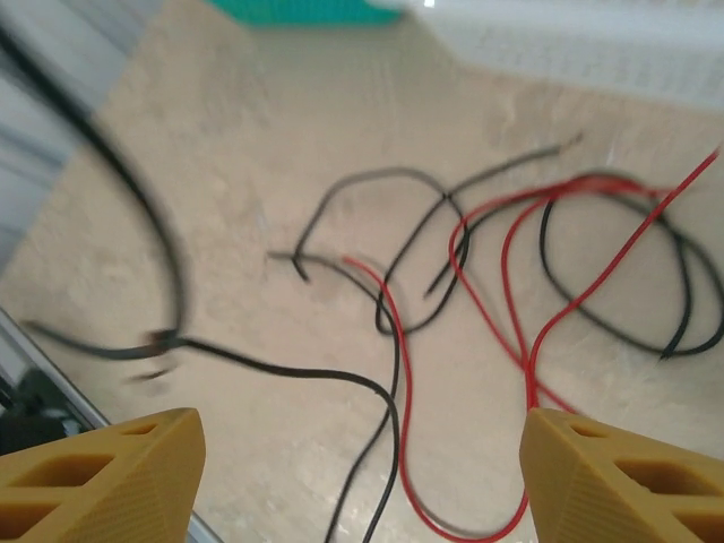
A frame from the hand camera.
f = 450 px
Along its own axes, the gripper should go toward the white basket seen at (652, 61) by 14.3cm right and 6.6cm up.
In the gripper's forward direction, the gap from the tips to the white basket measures 17.6cm.
